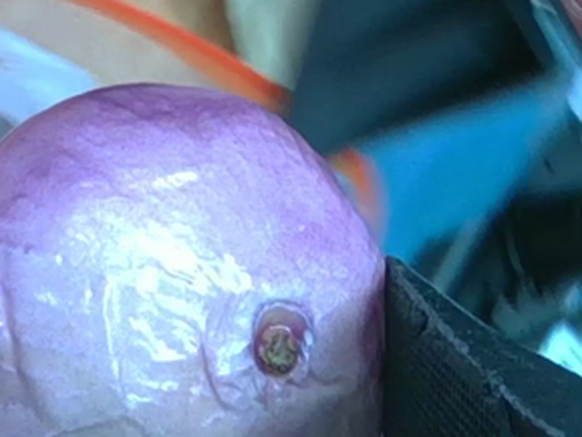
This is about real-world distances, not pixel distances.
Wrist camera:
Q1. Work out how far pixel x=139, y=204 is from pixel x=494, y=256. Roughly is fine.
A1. 18in

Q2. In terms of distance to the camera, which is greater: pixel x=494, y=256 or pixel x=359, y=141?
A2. Pixel x=494, y=256

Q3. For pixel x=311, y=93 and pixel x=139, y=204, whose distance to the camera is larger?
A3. Pixel x=311, y=93

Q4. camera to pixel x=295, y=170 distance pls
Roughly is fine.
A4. 5in

